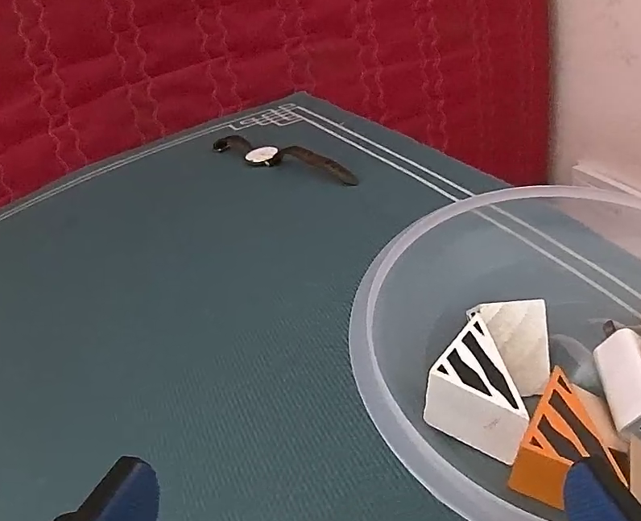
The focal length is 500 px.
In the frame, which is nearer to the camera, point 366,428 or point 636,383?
point 636,383

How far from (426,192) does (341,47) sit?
35.1 cm

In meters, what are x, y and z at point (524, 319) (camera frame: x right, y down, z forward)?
(0.088, 0.024, 0.202)

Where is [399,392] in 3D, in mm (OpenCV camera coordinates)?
(28, 47, 173)

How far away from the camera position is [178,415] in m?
0.221

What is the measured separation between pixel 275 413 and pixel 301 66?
1.667ft

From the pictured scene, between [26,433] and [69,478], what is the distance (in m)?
0.049

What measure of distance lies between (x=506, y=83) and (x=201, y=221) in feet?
2.053

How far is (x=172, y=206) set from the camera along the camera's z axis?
0.405 metres

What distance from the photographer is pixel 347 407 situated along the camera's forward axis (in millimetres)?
211

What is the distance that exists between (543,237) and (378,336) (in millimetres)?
142

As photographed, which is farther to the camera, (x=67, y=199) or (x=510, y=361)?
(x=67, y=199)

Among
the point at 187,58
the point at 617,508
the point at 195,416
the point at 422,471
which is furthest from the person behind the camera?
the point at 187,58

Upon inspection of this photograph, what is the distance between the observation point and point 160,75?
0.539m

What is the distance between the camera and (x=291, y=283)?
295 millimetres

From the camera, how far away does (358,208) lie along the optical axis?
1.172 feet

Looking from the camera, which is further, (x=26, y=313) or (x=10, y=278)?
(x=10, y=278)

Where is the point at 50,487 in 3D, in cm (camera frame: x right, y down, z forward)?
(-13.0, 10.2, 19.2)

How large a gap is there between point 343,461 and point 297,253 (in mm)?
158

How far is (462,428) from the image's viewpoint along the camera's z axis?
0.575 ft

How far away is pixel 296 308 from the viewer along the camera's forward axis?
0.901ft

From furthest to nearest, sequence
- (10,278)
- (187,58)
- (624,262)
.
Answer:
(187,58) → (10,278) → (624,262)

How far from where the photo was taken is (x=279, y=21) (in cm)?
57.1
